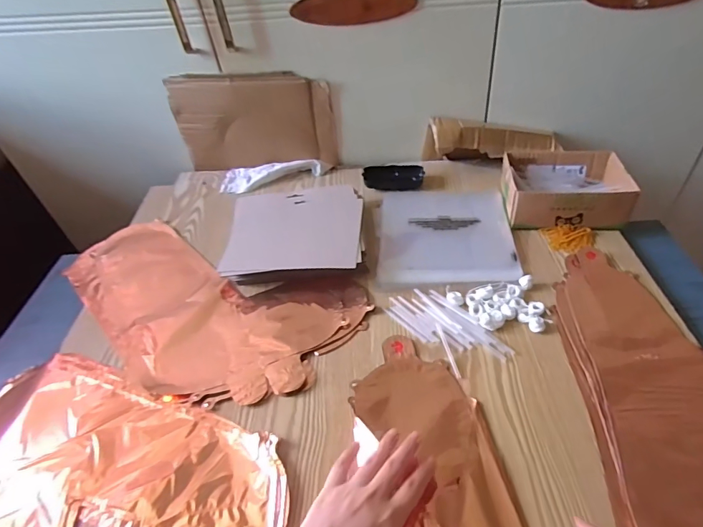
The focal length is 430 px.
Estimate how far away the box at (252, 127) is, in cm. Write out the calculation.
Opposite edges: (174, 120), (335, 116)
Real size: about 28.8 cm
Size in pixels = sqrt((335 - 174)^2 + (120 - 116)^2) = 161 px
Distance from the camera = focal length * real size / size in pixels = 430 * 28.8 / 161 = 76.9 cm
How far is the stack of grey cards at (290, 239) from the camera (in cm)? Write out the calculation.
Opposite edges: (217, 265), (360, 251)
Real size: about 22.1 cm
Size in pixels = sqrt((360 - 217)^2 + (265 - 251)^2) = 144 px
Distance from the camera = focal length * real size / size in pixels = 430 * 22.1 / 144 = 66.0 cm
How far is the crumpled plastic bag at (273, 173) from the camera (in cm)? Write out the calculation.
Opposite edges: (221, 184), (332, 167)
Real size: about 20.7 cm
Size in pixels = sqrt((332 - 221)^2 + (184 - 167)^2) = 112 px
Distance from the camera = focal length * real size / size in pixels = 430 * 20.7 / 112 = 79.5 cm
